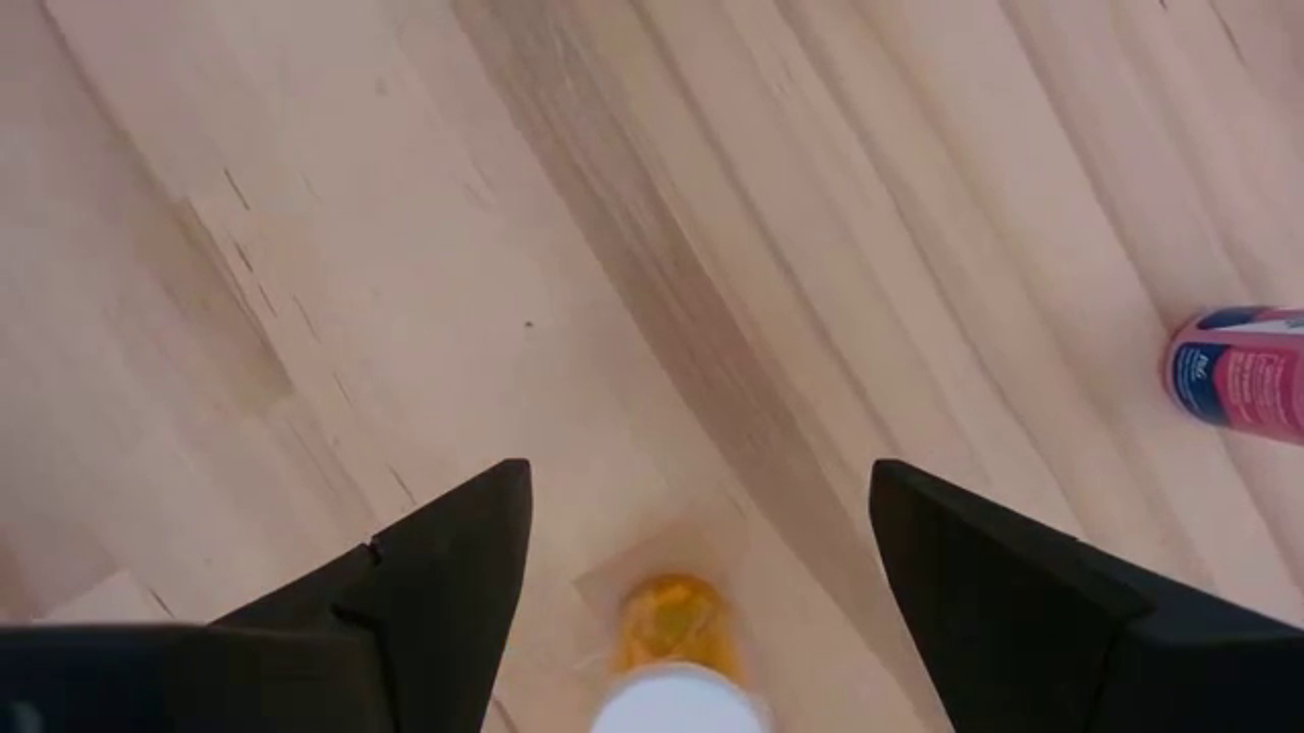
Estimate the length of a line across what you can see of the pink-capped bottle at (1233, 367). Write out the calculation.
Actual size ≈ 3.6 cm
Opposite edges: (1233, 308), (1233, 428)
Size in pixels = 428 - 308 = 120 px
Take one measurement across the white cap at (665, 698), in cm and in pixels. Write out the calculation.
Actual size ≈ 3.4 cm
Opposite edges: (610, 698), (748, 698)
Size in pixels = 748 - 610 = 138 px
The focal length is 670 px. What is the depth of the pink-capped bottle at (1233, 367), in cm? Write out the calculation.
Depth = focal length × actual size / size in pixels = 670 × 3.6 / 120 = 20.1 cm
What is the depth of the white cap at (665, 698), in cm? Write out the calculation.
Depth = focal length × actual size / size in pixels = 670 × 3.4 / 138 = 16.5 cm
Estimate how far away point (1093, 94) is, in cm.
20.4
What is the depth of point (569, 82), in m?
0.211
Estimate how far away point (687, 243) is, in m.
0.215
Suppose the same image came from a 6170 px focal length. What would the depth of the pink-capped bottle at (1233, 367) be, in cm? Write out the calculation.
Depth = focal length × actual size / size in pixels = 6170 × 3.6 / 120 = 185.1 cm
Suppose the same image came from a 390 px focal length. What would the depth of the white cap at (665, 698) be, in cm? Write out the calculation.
Depth = focal length × actual size / size in pixels = 390 × 3.4 / 138 = 9.6 cm
